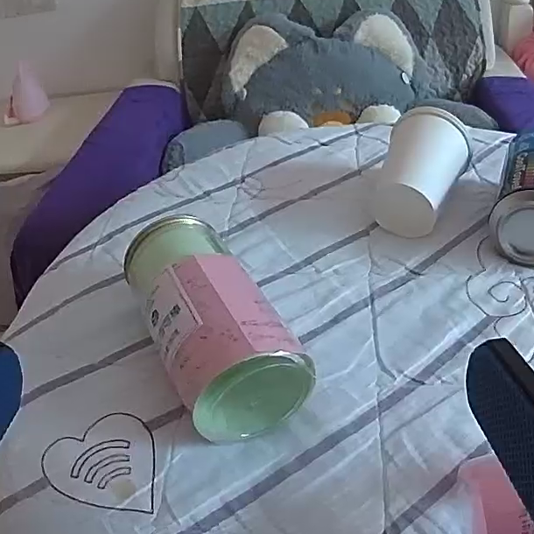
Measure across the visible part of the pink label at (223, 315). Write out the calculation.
Real size ≈ 6.3 cm
Edges: (157, 349), (263, 296)
Size in pixels = √((263 − 157)² + (349 − 296)²) = 119 px
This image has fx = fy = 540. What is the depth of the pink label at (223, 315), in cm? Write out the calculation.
Depth = focal length × real size ÷ size in pixels = 540 × 6.3 ÷ 119 = 28.6 cm
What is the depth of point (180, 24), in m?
1.165
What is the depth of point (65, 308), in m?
0.367
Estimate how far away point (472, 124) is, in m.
0.901
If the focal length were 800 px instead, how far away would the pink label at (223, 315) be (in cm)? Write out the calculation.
Depth = focal length × real size ÷ size in pixels = 800 × 6.3 ÷ 119 = 42.4 cm
